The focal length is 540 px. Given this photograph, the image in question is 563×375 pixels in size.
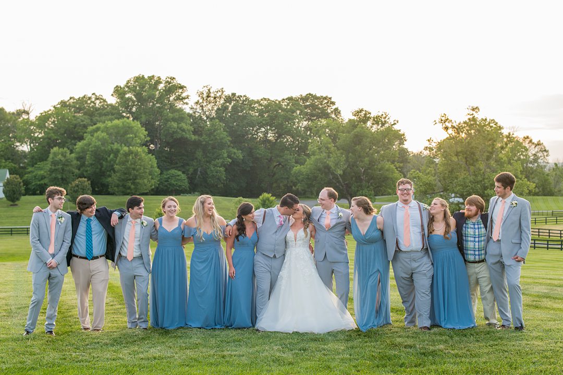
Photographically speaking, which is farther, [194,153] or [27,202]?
[194,153]

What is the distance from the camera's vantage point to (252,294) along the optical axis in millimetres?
8164

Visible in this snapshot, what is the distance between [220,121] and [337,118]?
17.0 meters

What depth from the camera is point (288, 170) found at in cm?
6862

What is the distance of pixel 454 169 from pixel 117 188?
34.2 m

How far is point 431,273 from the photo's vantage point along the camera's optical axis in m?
7.80

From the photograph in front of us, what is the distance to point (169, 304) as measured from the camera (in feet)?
26.4

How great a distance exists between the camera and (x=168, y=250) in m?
8.14

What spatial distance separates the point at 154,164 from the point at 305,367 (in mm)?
56067

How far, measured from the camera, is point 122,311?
396 inches

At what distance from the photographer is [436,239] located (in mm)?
7805

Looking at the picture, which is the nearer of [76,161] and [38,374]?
[38,374]

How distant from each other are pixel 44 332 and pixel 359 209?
492 centimetres

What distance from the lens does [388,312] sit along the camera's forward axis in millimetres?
8070

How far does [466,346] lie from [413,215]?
1978 millimetres

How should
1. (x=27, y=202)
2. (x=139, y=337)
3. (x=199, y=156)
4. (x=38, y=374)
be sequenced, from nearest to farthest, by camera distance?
(x=38, y=374)
(x=139, y=337)
(x=27, y=202)
(x=199, y=156)

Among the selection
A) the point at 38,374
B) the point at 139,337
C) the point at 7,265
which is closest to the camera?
the point at 38,374

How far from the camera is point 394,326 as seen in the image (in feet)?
26.0

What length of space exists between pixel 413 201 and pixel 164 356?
4057mm

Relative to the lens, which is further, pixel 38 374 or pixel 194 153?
pixel 194 153

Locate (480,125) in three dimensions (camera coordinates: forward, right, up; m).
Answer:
(40.56, 14.92, 4.65)

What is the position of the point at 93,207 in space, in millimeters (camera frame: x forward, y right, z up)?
(7957, -2773, -292)

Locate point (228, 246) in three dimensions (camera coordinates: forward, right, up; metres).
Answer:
(8.16, -0.80, -0.90)
